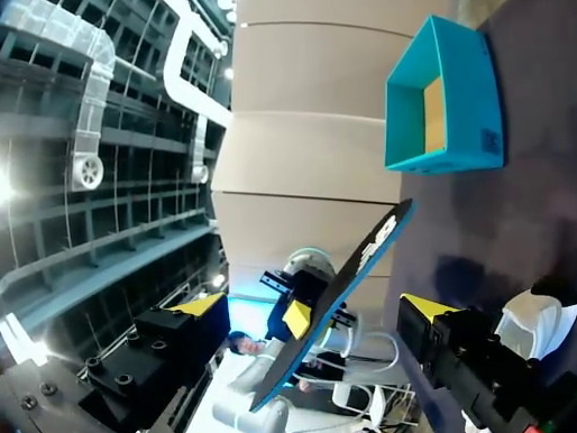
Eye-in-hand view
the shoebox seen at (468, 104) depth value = 28 cm
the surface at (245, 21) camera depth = 141 cm
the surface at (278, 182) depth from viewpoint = 168 cm
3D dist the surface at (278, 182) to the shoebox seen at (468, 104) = 145 cm
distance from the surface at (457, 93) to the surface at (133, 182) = 520 cm
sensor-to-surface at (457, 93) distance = 28 cm
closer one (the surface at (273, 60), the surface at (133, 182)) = the surface at (273, 60)
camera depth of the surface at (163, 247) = 487 cm
